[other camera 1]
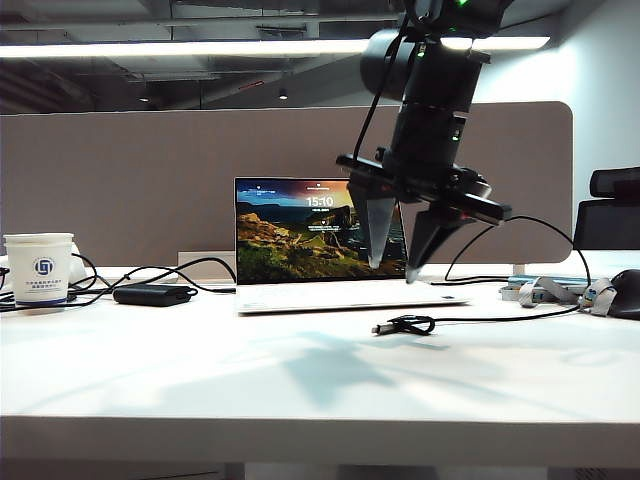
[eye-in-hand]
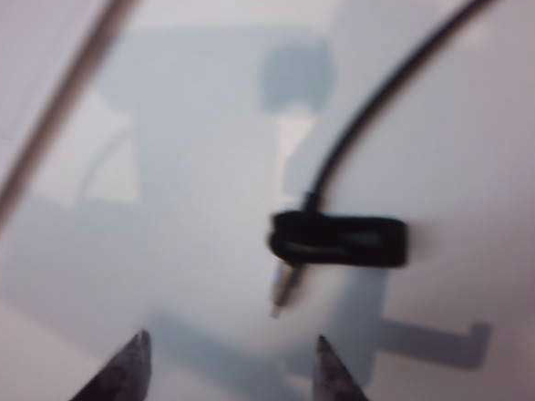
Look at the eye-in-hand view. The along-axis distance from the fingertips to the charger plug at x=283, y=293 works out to 0.051 metres.
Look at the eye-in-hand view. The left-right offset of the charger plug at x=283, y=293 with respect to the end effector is 0.013 metres right.
